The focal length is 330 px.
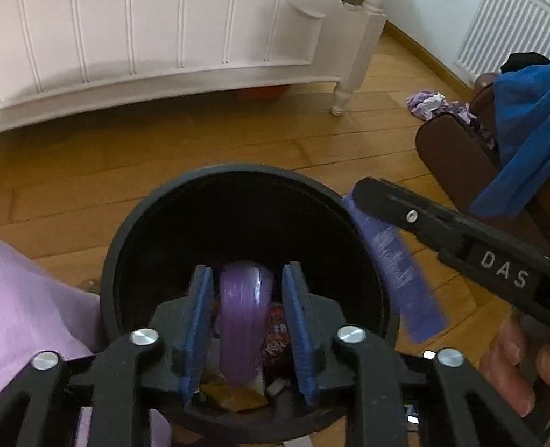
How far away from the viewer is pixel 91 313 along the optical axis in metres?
0.227

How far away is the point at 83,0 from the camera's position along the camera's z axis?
1.719 feet

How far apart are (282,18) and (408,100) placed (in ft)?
2.849

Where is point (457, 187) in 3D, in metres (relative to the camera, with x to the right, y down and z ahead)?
(0.619, -0.105, 0.993)

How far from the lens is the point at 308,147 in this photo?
42.19 inches

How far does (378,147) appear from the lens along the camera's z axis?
1.149 meters

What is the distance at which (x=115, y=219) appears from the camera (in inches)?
30.69

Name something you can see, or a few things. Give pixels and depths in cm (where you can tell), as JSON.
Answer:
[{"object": "white bed", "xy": [93, 22], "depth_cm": 58.3}, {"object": "purple bottle", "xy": [246, 318]}, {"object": "black round bin", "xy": [147, 232], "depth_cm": 31.2}]

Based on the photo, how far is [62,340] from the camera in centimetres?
12.7

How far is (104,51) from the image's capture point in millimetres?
662

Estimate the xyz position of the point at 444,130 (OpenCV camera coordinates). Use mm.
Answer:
(580, -298, 984)

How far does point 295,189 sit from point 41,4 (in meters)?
0.704

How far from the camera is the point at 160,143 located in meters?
0.953

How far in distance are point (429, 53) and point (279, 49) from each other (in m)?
1.321

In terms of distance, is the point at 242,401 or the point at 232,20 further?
the point at 232,20

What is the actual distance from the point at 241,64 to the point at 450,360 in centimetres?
96.5

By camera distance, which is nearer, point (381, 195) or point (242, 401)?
point (381, 195)

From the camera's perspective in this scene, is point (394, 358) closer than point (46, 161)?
Yes
